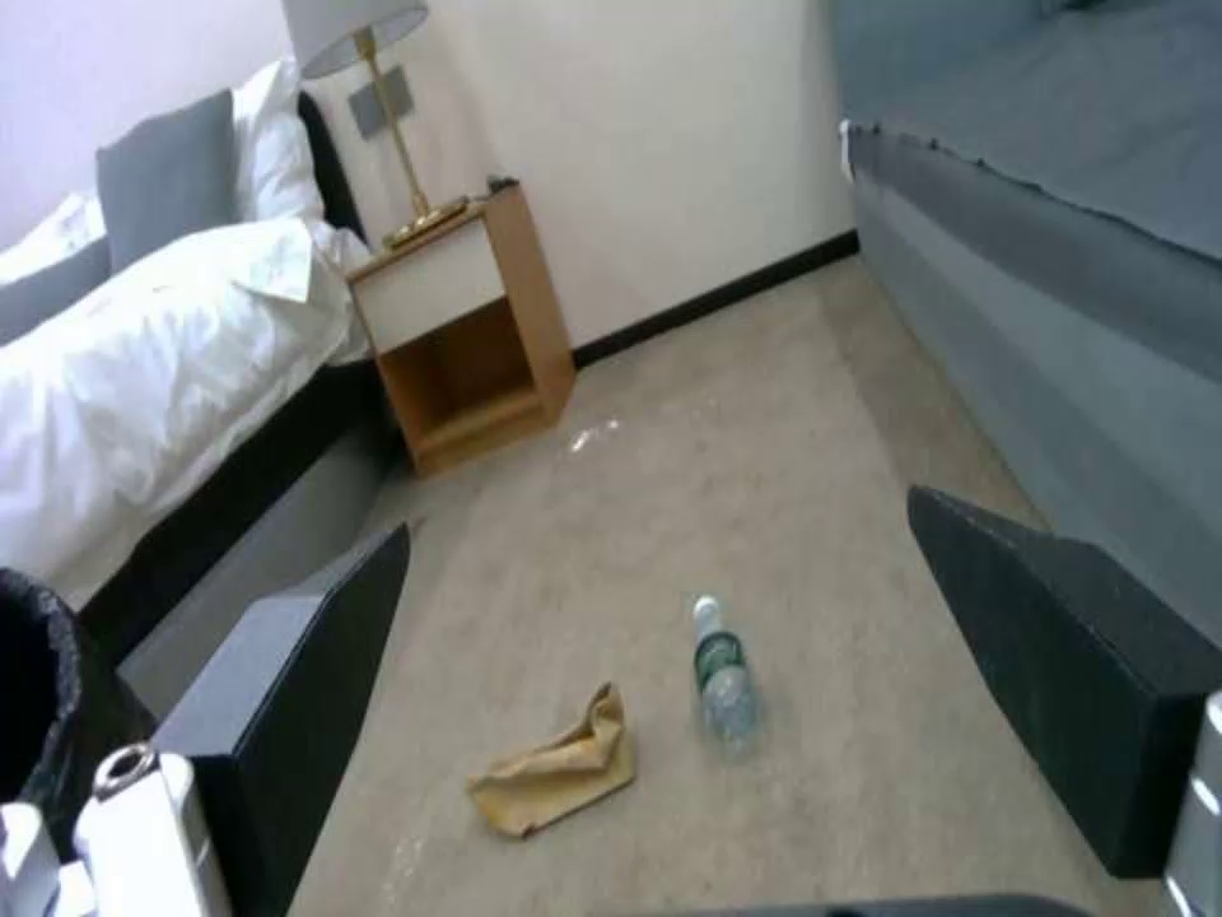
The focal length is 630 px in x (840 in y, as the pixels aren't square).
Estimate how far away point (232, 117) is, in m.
1.547
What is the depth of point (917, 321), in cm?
101.3
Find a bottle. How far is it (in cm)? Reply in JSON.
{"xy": [723, 668], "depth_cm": 63.2}
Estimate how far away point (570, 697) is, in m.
0.798
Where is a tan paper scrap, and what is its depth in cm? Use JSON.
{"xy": [555, 769], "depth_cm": 66.0}
